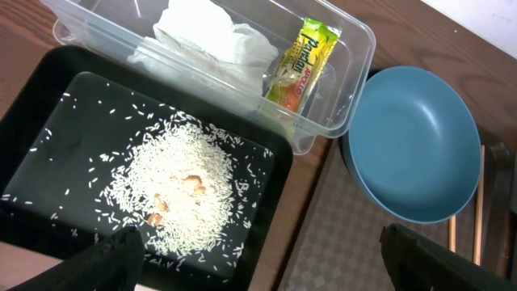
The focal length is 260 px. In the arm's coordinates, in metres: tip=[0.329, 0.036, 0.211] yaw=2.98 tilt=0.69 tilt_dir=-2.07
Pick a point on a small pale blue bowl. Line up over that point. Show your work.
Small pale blue bowl: pixel (412, 149)
Spot straight below the gripper: (209, 210)
Gap right in the picture ~ 0.286 m
Gap up in the picture ~ 0.085 m
Picture right, in the arm's axes = (cos(yaw), sin(yaw)) = (cos(2.98), sin(2.98)) = (-0.987, 0.161)
Picture up, in the arm's axes = (-sin(yaw), cos(yaw)) = (-0.161, -0.987)
Move = gap right * picture right + gap up * picture up = 0.286 * (-0.987, 0.161) + 0.085 * (-0.161, -0.987) = (-0.296, -0.038) m
New position = tip + move = (0.329, 0.036) + (-0.296, -0.038) = (0.033, -0.002) m
Length of the move = sqrt((-0.296)**2 + (-0.038)**2) = 0.298 m
Lined up before the move (within 0.02 m)? 0.298 >= 0.02, so no
